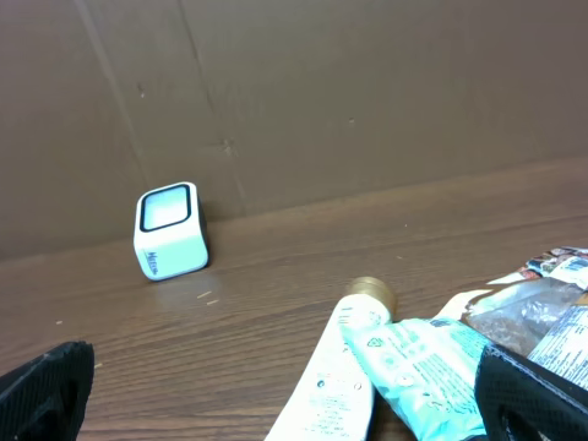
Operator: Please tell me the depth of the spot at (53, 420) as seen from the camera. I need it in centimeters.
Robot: Approx. 8.0 cm.
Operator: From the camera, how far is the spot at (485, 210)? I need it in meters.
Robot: Approx. 0.507 m.
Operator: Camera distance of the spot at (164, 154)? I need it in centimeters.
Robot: Approx. 63.4 cm.
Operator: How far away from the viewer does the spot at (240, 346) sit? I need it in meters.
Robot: Approx. 0.382 m.
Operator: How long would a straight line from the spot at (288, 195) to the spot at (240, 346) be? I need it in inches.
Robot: Approx. 12.3 in.
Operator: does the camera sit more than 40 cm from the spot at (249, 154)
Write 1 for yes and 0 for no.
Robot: 1
